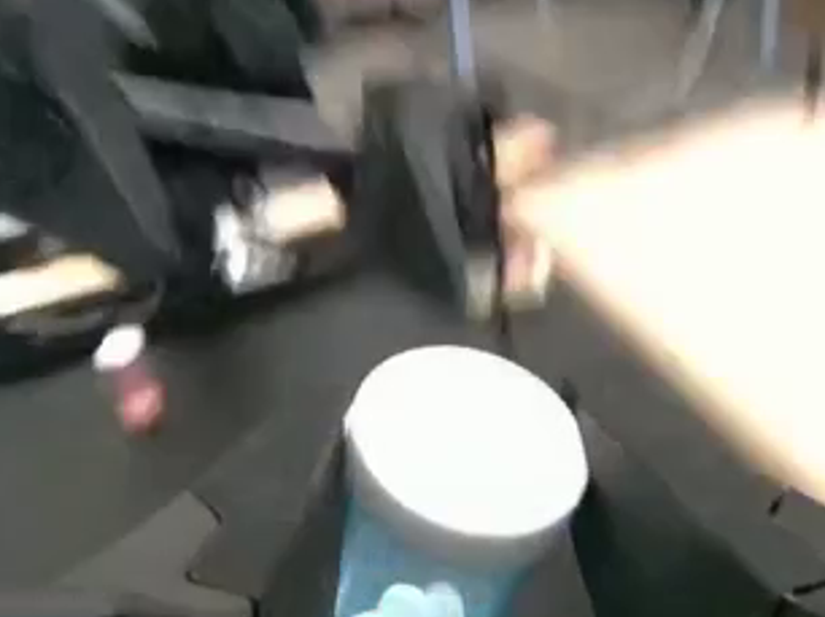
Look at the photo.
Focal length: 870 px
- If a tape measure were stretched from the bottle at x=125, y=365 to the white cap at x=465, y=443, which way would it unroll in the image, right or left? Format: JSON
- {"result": "right"}
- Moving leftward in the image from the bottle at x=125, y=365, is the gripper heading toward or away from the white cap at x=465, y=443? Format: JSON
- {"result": "away from"}
